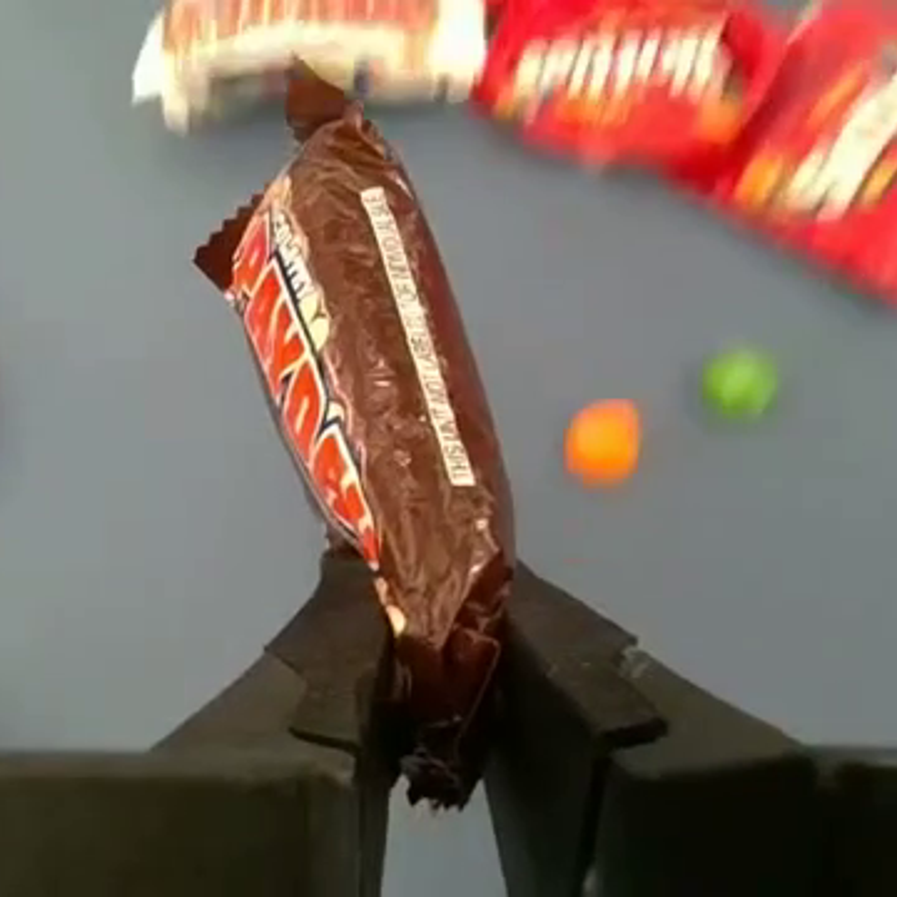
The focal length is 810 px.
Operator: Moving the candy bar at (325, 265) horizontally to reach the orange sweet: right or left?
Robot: Right
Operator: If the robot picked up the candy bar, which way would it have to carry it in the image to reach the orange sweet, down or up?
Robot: Down
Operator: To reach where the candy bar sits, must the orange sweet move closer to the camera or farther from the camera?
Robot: Closer
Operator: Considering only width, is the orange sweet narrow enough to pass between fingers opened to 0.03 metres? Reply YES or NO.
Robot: YES
